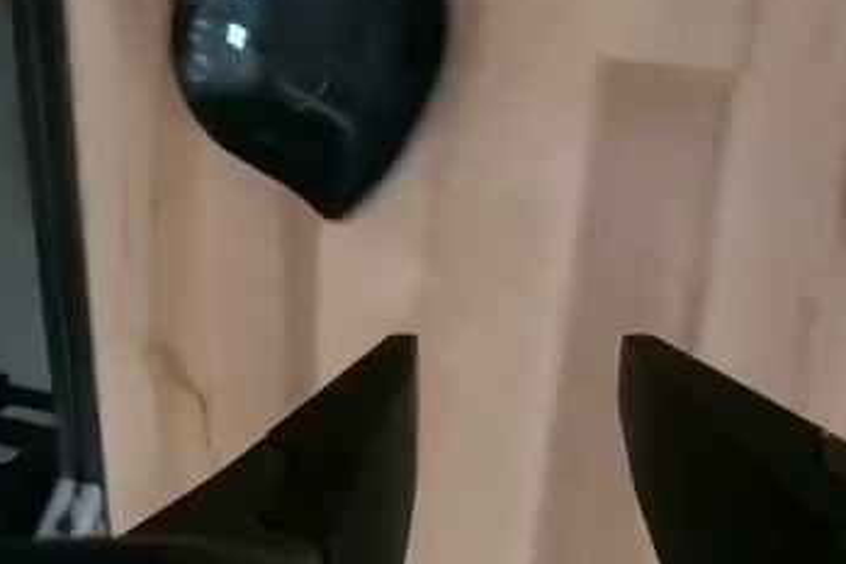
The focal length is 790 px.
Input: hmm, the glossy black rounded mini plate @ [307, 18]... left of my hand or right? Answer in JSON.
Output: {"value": "left"}
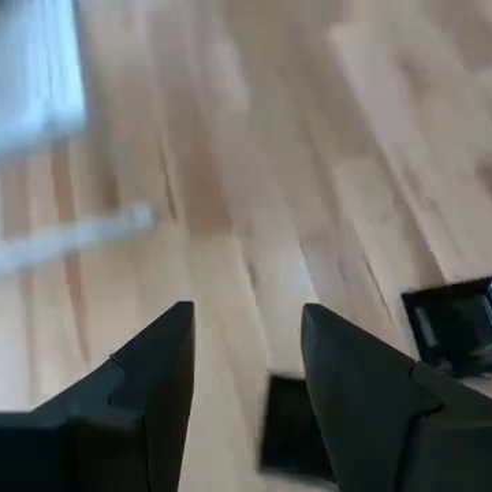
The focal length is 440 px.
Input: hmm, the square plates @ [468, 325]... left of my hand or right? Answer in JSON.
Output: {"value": "right"}
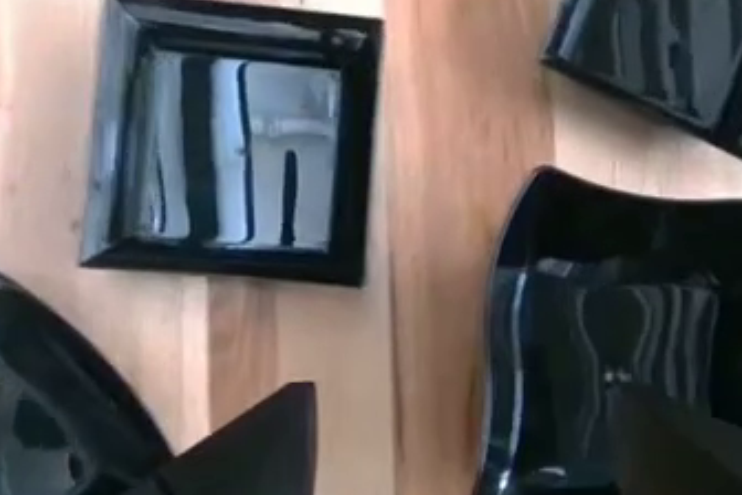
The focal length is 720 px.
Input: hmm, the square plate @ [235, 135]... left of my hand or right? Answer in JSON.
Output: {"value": "left"}
